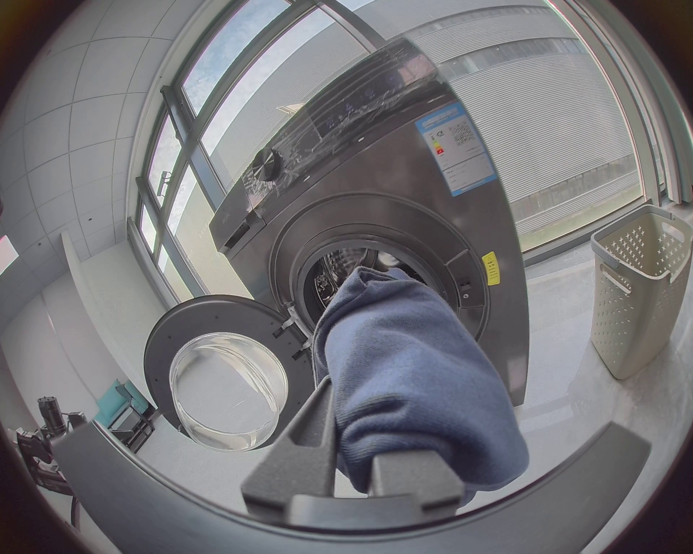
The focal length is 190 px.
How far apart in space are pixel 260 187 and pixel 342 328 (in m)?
0.33

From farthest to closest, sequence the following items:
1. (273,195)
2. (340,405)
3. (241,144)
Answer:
(241,144) > (273,195) > (340,405)

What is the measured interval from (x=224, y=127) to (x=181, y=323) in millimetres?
1566

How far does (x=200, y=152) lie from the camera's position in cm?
117.5

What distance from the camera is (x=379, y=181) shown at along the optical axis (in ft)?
0.80

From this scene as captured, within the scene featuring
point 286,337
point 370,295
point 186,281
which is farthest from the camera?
point 186,281

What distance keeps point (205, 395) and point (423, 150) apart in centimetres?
62.6

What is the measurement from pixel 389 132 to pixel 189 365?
582 millimetres

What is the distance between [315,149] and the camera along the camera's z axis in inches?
9.40

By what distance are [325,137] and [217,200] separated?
1.48 meters

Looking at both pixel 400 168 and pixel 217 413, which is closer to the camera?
pixel 400 168

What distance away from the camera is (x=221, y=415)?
33.4cm

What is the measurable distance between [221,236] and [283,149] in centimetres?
27.5

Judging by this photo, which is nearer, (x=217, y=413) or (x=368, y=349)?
(x=368, y=349)

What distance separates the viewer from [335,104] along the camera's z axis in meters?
0.20

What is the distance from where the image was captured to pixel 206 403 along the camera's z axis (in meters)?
0.32

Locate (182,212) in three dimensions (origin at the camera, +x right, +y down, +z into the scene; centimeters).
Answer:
(-185.0, -71.8, 161.1)

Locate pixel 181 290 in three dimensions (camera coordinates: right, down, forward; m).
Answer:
(-2.436, 0.203, 2.185)

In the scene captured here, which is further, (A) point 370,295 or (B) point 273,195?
(B) point 273,195

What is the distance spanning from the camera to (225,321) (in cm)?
37.1

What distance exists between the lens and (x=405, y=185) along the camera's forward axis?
0.23 meters

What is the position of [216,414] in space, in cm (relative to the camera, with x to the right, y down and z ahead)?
(-31.7, 33.7, 33.0)

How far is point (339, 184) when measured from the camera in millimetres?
263
